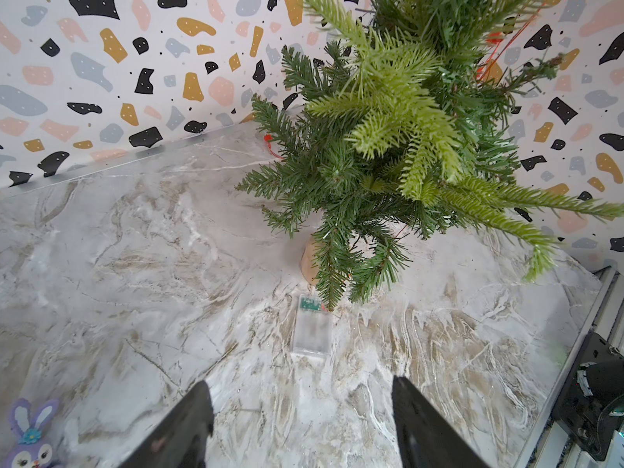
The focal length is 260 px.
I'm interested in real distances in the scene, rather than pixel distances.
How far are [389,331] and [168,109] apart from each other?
0.54 metres

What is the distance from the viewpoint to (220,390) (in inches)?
12.36

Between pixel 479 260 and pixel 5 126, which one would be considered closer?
pixel 5 126

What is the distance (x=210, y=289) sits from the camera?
37.8cm

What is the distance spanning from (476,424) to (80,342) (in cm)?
52.7

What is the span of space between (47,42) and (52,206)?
0.21 m

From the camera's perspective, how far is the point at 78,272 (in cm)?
35.0

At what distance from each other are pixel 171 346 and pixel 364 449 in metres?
0.27

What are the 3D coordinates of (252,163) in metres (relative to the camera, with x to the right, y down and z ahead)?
(-0.122, -0.133, 0.535)

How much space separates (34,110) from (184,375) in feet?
1.35

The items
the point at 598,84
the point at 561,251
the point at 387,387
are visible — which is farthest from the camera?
the point at 561,251

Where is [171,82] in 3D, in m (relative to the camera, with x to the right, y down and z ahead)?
(-0.251, -0.252, 0.471)

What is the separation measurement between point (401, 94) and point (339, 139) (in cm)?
5.5

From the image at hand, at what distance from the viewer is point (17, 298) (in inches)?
12.49

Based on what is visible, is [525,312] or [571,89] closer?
[525,312]

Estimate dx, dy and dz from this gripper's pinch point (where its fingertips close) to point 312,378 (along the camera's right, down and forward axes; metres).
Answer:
(0.003, 0.126, 0.251)

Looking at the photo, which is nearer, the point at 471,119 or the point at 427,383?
the point at 471,119

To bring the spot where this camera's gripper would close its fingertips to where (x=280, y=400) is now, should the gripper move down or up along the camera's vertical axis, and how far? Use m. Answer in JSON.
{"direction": "down", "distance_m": 0.142}

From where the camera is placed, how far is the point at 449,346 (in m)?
0.42

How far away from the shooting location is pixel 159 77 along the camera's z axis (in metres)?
0.45

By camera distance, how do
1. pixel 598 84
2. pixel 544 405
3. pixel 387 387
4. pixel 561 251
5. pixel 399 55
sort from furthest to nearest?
pixel 561 251, pixel 598 84, pixel 544 405, pixel 387 387, pixel 399 55

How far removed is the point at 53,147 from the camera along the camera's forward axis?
1.359 ft

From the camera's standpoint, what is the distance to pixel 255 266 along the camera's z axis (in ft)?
1.36

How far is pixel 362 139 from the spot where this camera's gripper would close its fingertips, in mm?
124

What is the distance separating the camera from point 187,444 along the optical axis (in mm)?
73

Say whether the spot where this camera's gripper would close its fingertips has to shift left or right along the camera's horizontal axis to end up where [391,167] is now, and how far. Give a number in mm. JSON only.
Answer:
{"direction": "right", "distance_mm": 60}

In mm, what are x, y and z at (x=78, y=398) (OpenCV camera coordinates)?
(-261, 172, 279)
